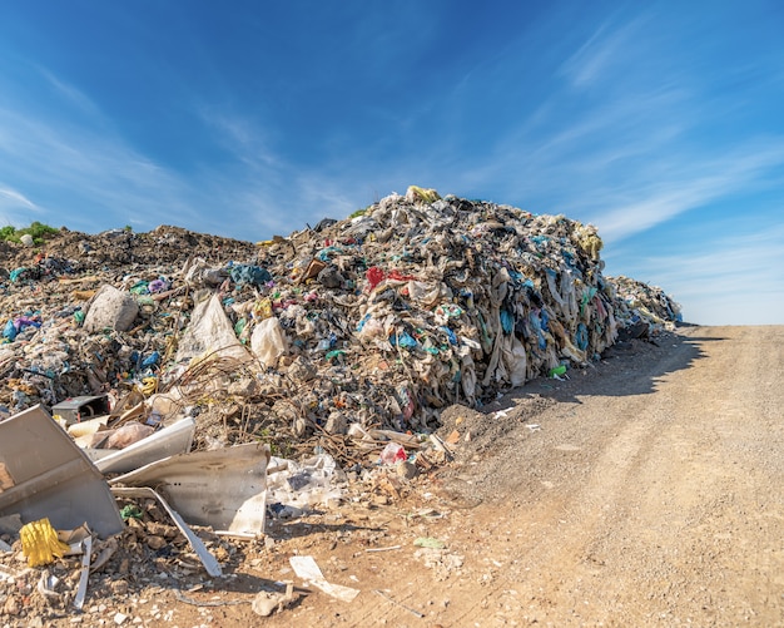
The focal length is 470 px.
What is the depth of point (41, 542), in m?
2.701
